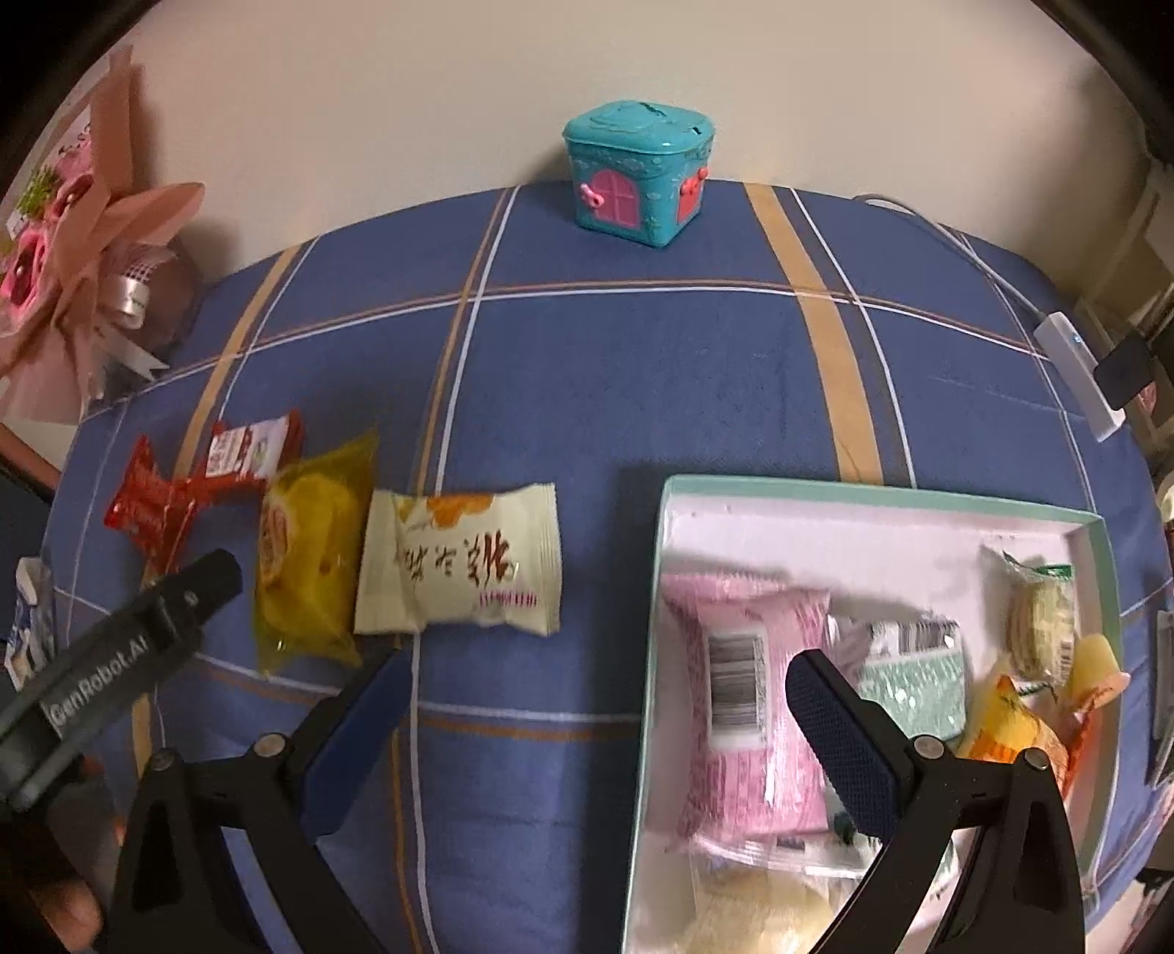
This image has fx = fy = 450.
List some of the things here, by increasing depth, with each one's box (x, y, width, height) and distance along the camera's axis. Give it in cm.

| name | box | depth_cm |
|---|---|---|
| clear snack packet | [694, 830, 265, 65] | 11.4 |
| pink snack packet | [660, 574, 169, 268] | 12.2 |
| clear snack packet | [858, 646, 108, 94] | 12.9 |
| yellow snack packet | [254, 433, 123, 238] | 16.5 |
| yellow snack packet | [355, 484, 206, 152] | 17.2 |
| white tray | [623, 476, 497, 478] | 17.6 |
| teal toy box | [564, 101, 151, 146] | 20.5 |

